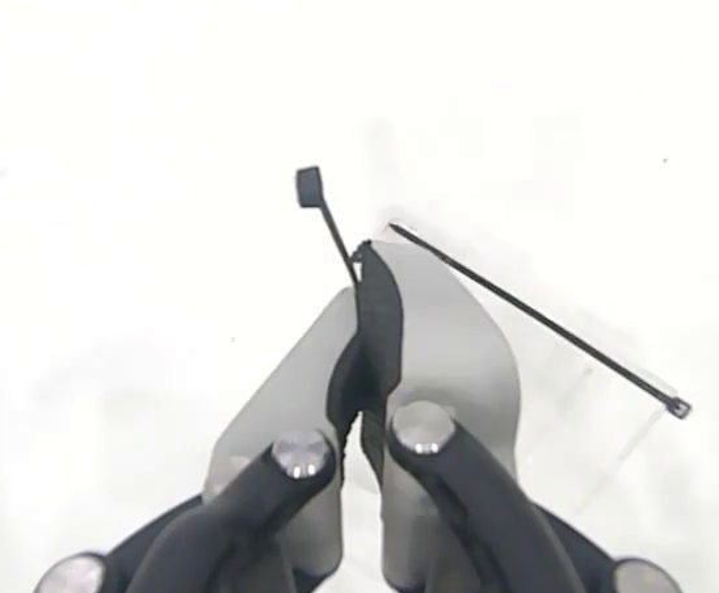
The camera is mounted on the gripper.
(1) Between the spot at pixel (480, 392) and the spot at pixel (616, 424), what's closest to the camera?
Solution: the spot at pixel (480, 392)
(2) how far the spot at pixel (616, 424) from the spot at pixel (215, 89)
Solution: 17.2 cm
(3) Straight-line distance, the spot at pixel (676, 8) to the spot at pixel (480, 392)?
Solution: 14.7 cm
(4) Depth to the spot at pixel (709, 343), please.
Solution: 19.2 cm
